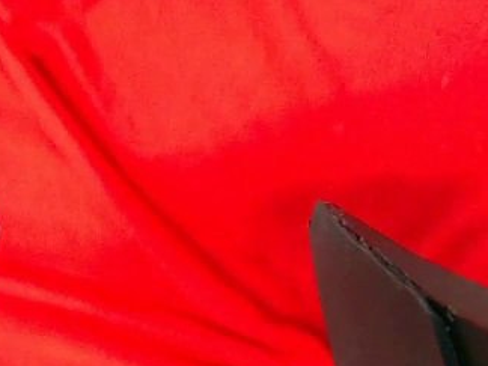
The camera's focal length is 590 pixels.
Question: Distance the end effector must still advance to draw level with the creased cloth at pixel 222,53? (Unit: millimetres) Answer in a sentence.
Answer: For the fingertips to be even with the creased cloth at pixel 222,53, the arm must advance 118mm.

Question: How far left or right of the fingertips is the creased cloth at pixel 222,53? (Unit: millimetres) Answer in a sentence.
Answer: Compared with the fingertips, the creased cloth at pixel 222,53 sits off to the side by 26mm right.

